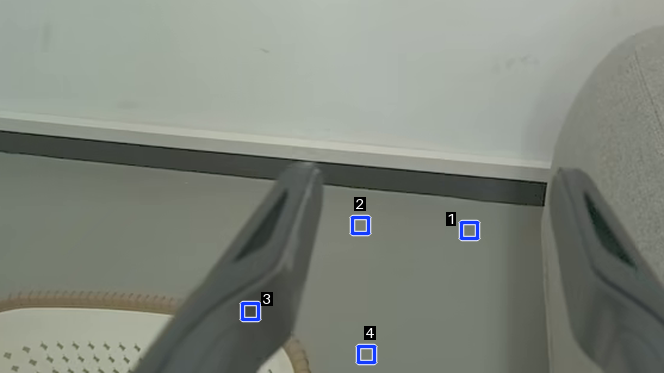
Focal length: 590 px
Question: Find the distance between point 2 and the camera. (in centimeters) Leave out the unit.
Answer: 75.6

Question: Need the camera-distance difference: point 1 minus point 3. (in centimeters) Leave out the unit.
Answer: 64.7

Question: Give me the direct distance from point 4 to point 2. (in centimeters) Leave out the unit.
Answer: 18.7

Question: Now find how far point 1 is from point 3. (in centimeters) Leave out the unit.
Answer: 67.4

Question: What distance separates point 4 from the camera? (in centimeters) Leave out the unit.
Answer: 61.4

